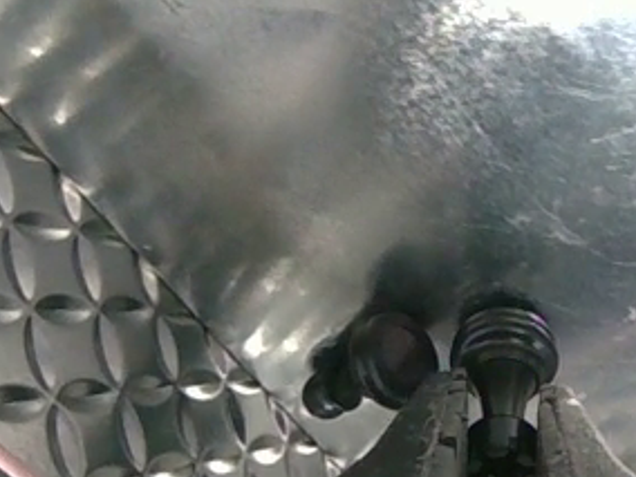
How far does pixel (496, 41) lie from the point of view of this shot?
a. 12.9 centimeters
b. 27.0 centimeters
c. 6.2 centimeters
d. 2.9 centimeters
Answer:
a. 12.9 centimeters
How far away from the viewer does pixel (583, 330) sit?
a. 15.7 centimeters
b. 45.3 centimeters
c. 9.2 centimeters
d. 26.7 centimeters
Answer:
a. 15.7 centimeters
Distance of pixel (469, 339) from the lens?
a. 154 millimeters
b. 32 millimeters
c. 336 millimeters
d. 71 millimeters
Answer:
a. 154 millimeters
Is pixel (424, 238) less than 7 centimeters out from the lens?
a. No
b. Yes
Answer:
a. No
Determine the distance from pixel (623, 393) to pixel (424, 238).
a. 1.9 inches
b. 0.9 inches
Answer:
a. 1.9 inches
